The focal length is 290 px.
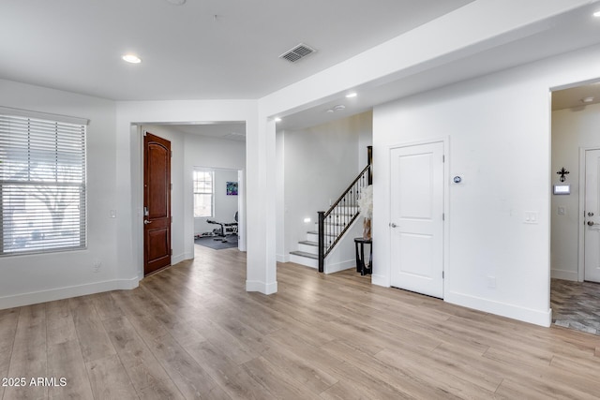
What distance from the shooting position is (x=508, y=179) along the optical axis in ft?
10.9

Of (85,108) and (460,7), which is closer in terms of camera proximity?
(460,7)

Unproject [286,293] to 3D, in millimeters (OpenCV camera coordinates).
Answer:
(-194, 1336, 4148)

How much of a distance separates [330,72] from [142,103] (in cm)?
290

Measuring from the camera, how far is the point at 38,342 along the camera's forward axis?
274 cm

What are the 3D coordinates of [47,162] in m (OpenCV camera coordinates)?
(-3.33, -0.49, 3.84)

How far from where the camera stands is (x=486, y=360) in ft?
7.92

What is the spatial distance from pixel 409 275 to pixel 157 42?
414 centimetres

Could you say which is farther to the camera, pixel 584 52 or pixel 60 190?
pixel 60 190

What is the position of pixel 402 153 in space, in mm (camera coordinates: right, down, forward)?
(1509, -689, 4277)

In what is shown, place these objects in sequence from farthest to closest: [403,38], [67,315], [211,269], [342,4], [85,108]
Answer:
1. [211,269]
2. [85,108]
3. [67,315]
4. [403,38]
5. [342,4]

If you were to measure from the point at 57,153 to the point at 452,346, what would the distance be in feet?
17.1

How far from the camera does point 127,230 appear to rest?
439 cm

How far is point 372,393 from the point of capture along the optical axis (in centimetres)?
200

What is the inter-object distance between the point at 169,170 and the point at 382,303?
4.59 m

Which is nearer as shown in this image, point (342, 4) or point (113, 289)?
point (342, 4)

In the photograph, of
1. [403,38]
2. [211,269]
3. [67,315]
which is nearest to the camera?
[403,38]

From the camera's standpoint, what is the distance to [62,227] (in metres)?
3.94

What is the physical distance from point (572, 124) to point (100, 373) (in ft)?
22.9

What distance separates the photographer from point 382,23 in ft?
7.84

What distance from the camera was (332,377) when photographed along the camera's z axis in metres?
2.18

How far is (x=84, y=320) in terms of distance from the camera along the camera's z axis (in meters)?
3.22

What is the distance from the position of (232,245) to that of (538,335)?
6882mm
